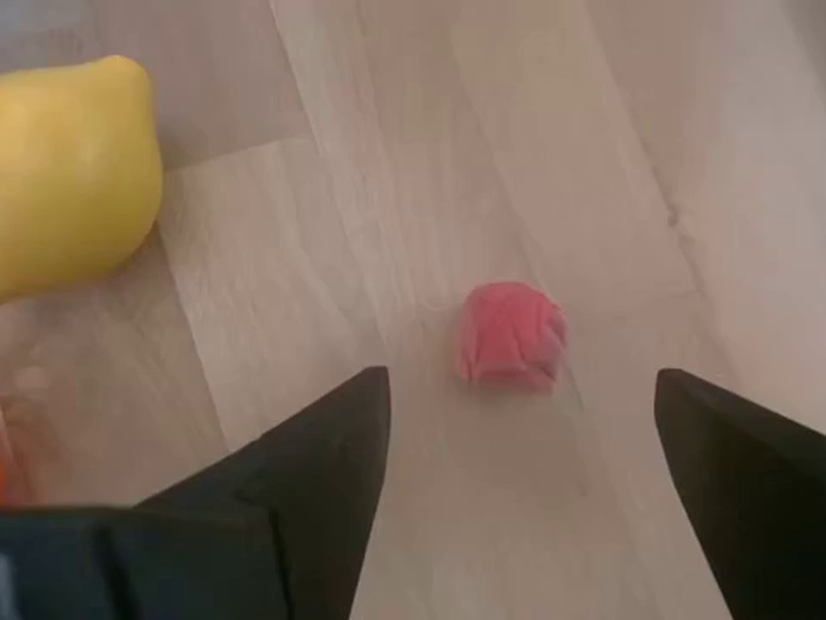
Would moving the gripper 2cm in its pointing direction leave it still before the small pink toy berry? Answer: Yes
